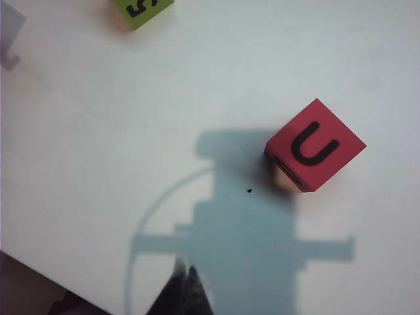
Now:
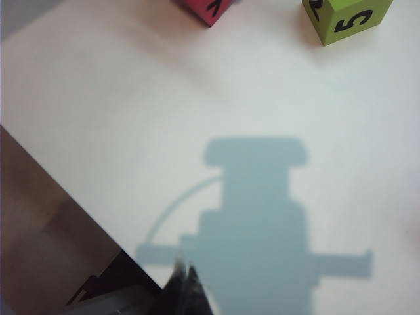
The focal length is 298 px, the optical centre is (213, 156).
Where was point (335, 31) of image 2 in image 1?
[132, 16]
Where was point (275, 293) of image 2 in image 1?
[132, 247]
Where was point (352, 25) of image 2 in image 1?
[144, 8]
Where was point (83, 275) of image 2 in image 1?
[48, 305]
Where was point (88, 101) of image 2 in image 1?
out of view
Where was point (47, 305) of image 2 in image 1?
out of view
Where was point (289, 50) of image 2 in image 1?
[107, 40]
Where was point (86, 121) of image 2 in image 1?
out of view
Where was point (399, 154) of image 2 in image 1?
[207, 106]
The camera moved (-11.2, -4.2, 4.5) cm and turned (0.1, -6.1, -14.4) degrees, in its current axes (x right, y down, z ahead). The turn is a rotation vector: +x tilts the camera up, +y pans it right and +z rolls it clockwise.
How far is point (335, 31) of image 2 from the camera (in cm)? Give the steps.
Match in image 1: (132, 16)
Lens distortion: small
Without the rotation = (132, 16) rotated by (-0.1, 6.1, 14.4) degrees = (201, 7)
Parallax in x = 201 - 335 = -134 px
Pixels from centre = 201 - 213 = -12 px
Depth = (focal length × move right - pixels from centre × move ahead) / parallax = (298 × (-11.2) - (-12) × 4.5) / (-134) = (-3337.6 - (-54)) / (-134) = -3283.6 / (-134) = 24.5 cm
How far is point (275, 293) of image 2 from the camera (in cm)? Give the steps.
Match in image 1: (132, 247)
Lens distortion: small
Without the rotation = (132, 247) rotated by (-0.1, 6.1, 14.4) degrees = (145, 227)
Parallax in x = 145 - 275 = -130 px
Pixels from centre = 145 - 213 = -68 px
Depth = (focal length × move right - pixels from centre × move ahead) / parallax = (298 × (-11.2) - (-68) × 4.5) / (-130) = (-3337.6 - (-306)) / (-130) = -3031.6 / (-130) = 23.3 cm
